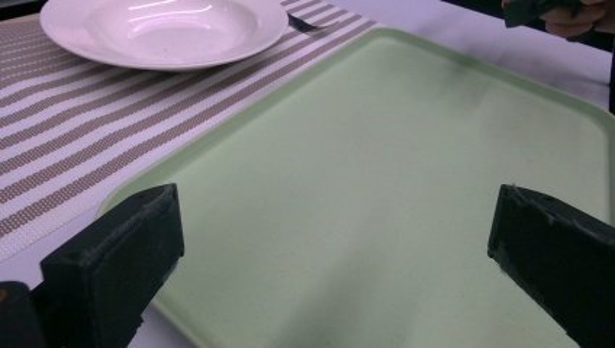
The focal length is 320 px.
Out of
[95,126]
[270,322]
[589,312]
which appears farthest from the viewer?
[95,126]

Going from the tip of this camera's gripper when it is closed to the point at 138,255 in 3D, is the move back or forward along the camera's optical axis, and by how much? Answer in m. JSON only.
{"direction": "back", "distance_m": 0.046}

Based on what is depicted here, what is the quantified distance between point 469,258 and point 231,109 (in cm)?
20.3

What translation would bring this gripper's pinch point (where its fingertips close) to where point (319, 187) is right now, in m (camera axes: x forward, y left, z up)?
(0.097, 0.002, -0.003)

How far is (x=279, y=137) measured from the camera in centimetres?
23.8

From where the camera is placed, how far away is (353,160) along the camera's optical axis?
9.06 inches

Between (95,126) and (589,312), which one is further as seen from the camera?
(95,126)

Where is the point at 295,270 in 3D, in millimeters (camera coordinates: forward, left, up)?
(168, 6, -52)

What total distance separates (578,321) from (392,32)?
14.70 inches

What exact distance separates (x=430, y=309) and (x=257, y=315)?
0.289 feet

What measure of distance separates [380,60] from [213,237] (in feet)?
0.868

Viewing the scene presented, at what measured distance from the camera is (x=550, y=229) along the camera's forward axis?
0.068m

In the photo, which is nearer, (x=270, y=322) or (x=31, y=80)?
(x=270, y=322)

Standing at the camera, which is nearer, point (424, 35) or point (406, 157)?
point (406, 157)

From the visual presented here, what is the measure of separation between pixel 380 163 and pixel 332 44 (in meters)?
0.193

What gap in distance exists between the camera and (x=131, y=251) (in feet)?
0.211

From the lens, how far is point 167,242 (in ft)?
0.258

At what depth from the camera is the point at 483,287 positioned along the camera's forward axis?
6.80 inches

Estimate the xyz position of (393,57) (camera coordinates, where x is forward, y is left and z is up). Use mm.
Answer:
(349, -98, 130)

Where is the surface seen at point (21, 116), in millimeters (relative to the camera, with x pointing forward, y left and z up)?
(228, 208, 41)

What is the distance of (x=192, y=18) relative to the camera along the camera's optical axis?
1.151 ft

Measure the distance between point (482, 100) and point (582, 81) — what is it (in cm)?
16.5

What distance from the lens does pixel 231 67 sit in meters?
0.303

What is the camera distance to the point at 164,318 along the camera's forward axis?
5.81 inches

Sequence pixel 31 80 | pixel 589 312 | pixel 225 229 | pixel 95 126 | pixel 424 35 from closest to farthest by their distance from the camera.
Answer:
pixel 589 312 → pixel 225 229 → pixel 95 126 → pixel 31 80 → pixel 424 35

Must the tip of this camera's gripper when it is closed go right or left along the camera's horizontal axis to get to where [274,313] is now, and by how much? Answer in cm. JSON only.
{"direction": "left", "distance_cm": 2.6}

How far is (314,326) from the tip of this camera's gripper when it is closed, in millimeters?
76
